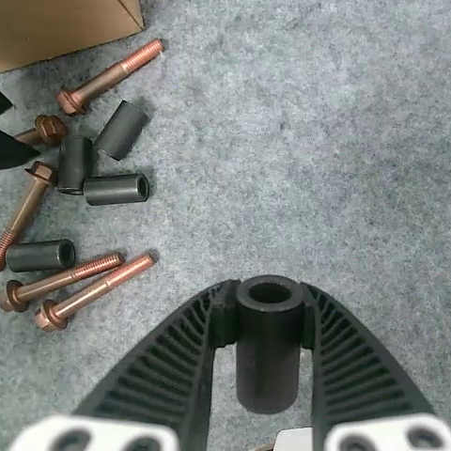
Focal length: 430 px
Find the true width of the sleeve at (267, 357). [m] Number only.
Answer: 0.019
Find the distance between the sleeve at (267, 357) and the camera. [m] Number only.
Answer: 0.124
